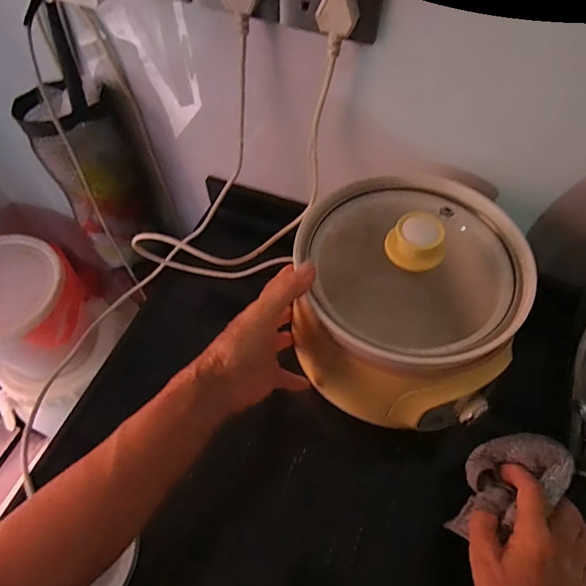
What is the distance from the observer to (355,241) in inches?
17.36

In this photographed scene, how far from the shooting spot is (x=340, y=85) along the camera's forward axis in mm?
419

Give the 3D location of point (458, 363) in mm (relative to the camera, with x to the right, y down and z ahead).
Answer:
(127, 54, 338)

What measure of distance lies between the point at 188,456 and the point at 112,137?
43.2 cm

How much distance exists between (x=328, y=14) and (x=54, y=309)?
635mm

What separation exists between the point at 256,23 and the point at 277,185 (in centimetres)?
20.2

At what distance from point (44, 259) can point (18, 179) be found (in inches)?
9.48

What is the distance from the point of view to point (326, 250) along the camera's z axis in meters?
0.440

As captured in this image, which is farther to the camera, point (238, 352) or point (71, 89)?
point (71, 89)

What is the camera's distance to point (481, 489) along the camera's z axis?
1.244 feet

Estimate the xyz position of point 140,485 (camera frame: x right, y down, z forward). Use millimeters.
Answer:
(-97, 123, 288)

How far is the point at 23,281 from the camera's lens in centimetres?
74.7

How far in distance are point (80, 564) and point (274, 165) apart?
42.9 cm

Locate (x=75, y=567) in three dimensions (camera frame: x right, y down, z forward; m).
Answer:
(-0.127, 0.161, 0.264)

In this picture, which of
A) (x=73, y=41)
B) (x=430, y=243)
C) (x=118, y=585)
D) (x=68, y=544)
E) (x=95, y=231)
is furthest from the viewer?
(x=95, y=231)

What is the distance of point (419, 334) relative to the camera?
423mm

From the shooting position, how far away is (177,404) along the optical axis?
0.303 metres

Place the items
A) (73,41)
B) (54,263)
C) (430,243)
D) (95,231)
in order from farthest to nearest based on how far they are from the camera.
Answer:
(54,263)
(95,231)
(73,41)
(430,243)

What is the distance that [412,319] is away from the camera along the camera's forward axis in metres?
0.428

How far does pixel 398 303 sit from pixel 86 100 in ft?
1.377

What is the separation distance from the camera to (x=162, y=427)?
0.297 m

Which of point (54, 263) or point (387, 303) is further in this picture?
point (54, 263)

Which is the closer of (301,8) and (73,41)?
(301,8)
